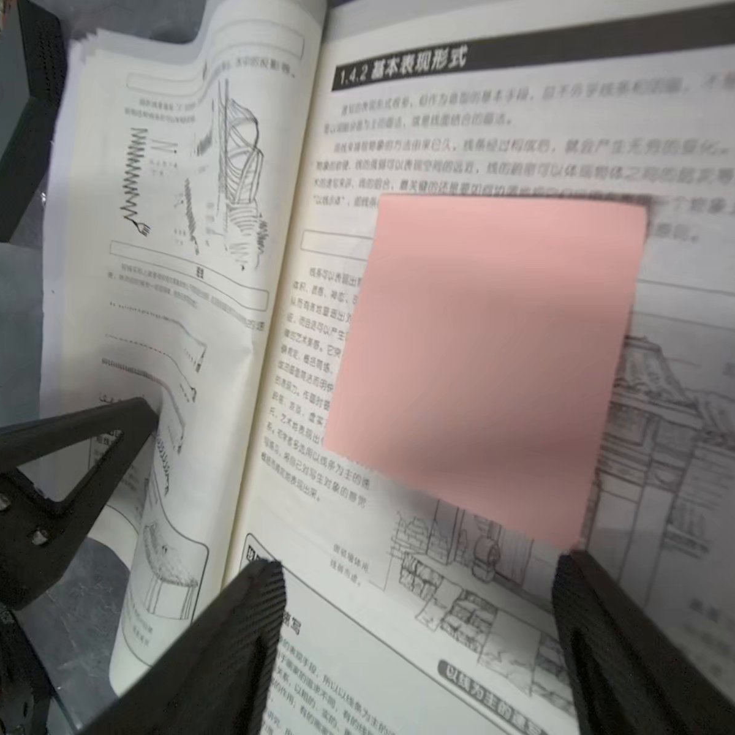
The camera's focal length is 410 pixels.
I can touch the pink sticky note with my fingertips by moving 18 millimetres right, 37 millimetres up and 37 millimetres forward.
